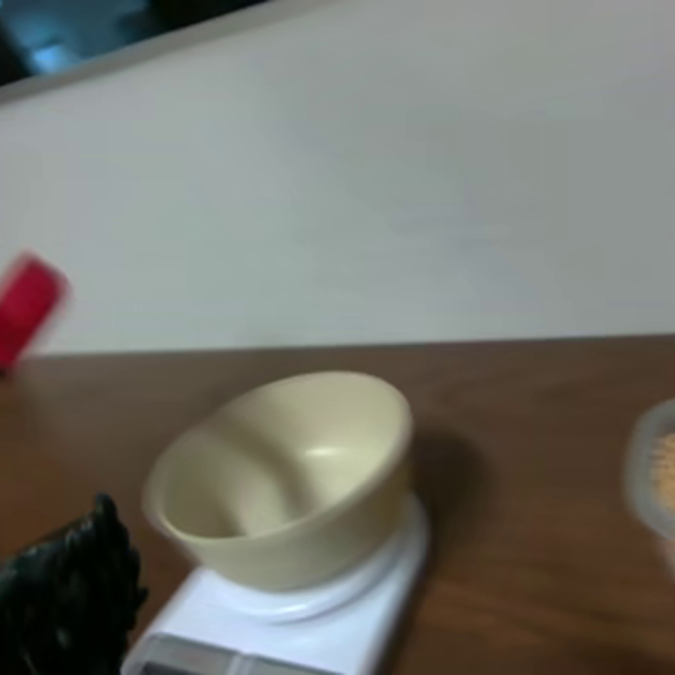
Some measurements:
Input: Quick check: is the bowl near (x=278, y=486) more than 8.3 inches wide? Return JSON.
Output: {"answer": false}
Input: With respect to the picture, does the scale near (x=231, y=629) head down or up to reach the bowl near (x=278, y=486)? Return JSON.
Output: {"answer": "up"}
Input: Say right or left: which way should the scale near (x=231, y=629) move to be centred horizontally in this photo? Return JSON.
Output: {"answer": "right"}
